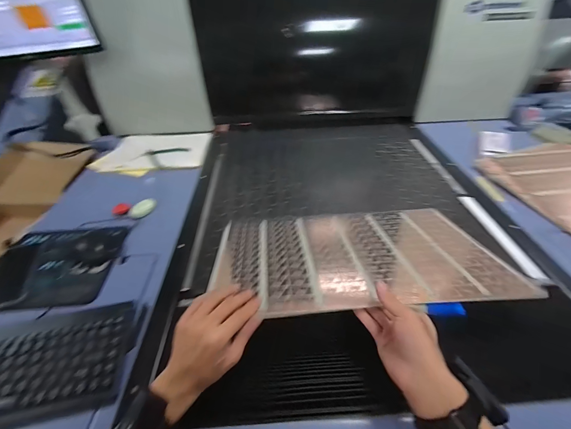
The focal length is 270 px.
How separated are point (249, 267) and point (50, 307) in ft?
1.208

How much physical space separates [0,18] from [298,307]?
0.975 metres

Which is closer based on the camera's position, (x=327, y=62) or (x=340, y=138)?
(x=340, y=138)

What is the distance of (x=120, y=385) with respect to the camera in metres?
0.381

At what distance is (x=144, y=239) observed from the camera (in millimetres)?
614

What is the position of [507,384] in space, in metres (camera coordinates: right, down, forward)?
(0.375, 0.286, 0.451)

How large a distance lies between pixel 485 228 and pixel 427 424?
1.626 ft

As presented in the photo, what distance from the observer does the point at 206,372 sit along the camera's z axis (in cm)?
33.2

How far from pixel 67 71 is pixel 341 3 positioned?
138.9cm

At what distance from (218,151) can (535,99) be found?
1.545 meters

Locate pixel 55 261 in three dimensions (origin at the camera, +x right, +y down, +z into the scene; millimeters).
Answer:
(-482, 99, 558)

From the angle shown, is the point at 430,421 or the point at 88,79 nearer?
the point at 430,421

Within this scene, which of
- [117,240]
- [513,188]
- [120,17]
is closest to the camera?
[117,240]

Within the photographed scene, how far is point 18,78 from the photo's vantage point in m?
1.417

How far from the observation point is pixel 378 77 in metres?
1.703

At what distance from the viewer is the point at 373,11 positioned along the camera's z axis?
4.831 ft

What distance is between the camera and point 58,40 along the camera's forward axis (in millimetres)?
731

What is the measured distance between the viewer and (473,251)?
19.59 inches

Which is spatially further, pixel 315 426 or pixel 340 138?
pixel 340 138

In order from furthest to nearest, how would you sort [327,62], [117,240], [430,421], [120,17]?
[327,62]
[120,17]
[117,240]
[430,421]

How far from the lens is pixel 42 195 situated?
1.304 meters

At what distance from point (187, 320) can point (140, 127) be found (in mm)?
986

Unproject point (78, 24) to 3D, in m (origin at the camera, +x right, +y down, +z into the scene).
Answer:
(-0.583, -0.534, 0.751)
